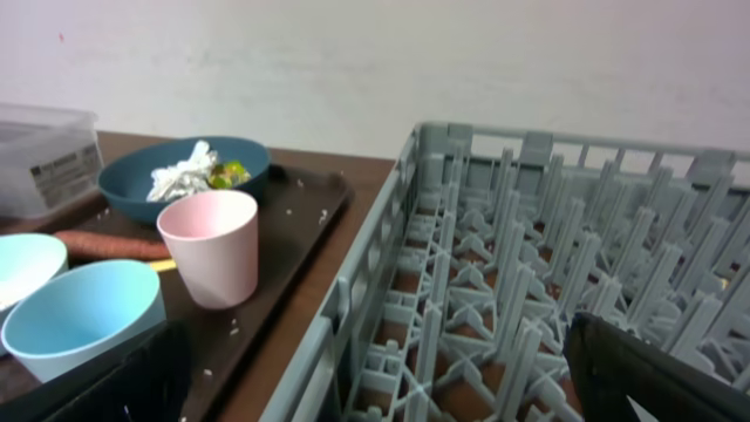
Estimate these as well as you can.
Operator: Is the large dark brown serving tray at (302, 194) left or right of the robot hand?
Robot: Left.
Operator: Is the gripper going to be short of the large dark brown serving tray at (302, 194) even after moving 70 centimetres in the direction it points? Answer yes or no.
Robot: No.
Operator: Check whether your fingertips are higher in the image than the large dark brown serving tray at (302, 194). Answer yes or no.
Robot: No.
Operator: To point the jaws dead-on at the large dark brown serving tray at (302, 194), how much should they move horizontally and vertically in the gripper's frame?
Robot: Left by 9.6 centimetres, down by 12.4 centimetres.
